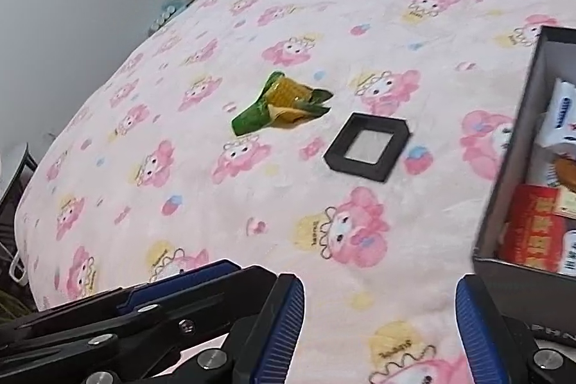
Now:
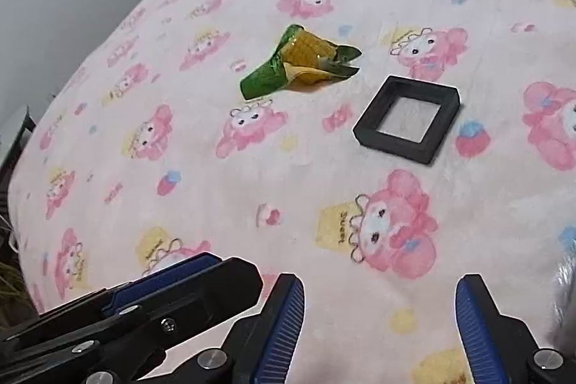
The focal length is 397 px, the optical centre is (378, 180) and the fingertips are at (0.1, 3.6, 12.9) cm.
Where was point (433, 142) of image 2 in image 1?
[387, 164]
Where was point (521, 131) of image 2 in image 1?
[458, 151]
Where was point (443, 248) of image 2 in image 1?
[392, 243]
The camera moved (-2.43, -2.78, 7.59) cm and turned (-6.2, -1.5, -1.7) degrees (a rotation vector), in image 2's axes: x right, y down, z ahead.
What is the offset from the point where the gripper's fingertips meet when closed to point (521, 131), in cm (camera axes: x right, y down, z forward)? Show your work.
In image 1: (458, 151)
Lens distortion: too large to triangulate
Estimated depth ≈ 30.0 cm
Right of the camera ≈ 11.4 cm
Down from the camera ≈ -3.9 cm
Offset = (right, down, depth) - fingertips = (11.4, -3.9, 30.0) - (0.1, 3.6, 12.9) = (11.3, -7.5, 17.1) cm
Would the fingertips close on that exact spot? no
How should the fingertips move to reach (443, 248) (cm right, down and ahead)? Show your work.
In image 1: (392, 243)
Lens distortion: small
Corrected for the turn = (392, 243) rotated by (6.2, 1.5, 1.7) degrees = (401, 200)
Shift in y = 200 - 248 = -48 px
Pixels from centre = 200 - 180 = 20 px
Depth = (focal length × move down - pixels from centre × move ahead) / shift = (397 × (-2.78) - 20 × 7.59) / (-48) = (-1103.66 - 151.8) / (-48) = -1255.46 / (-48) = 26.2 cm
Right of the camera ≈ 4.3 cm
Down from the camera ≈ 4.6 cm
Offset = (right, down, depth) - fingertips = (4.3, 4.6, 26.2) - (0.1, 3.6, 12.9) = (4.2, 1.0, 13.3) cm
Would the fingertips close on that exact spot? no
